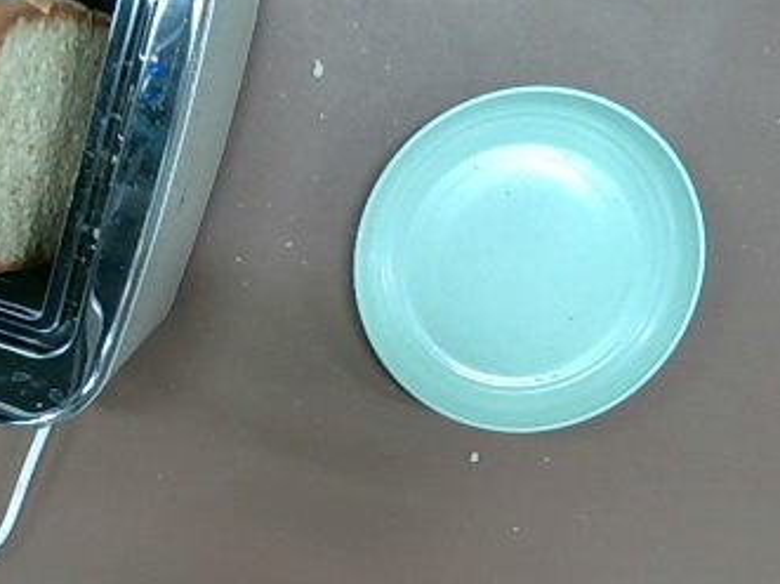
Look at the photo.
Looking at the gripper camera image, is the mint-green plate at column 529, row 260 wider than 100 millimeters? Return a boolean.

True

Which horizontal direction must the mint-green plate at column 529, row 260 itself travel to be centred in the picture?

Left

